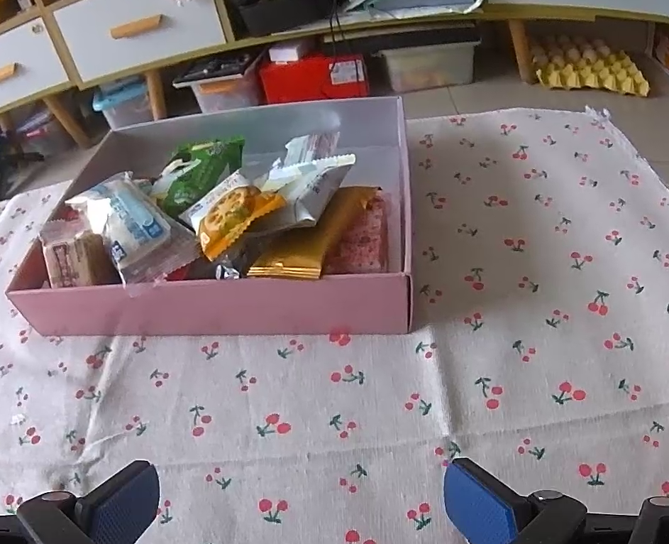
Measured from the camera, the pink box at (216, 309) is 0.28 m away.
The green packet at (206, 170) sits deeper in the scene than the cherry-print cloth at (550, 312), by 0.07 m.
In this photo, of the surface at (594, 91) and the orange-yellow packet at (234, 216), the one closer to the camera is the orange-yellow packet at (234, 216).
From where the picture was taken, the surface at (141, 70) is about 1.07 m away.
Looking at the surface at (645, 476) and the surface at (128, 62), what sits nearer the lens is the surface at (645, 476).
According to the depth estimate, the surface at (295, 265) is 0.26 m from the camera.
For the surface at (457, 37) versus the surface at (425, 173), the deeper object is the surface at (457, 37).
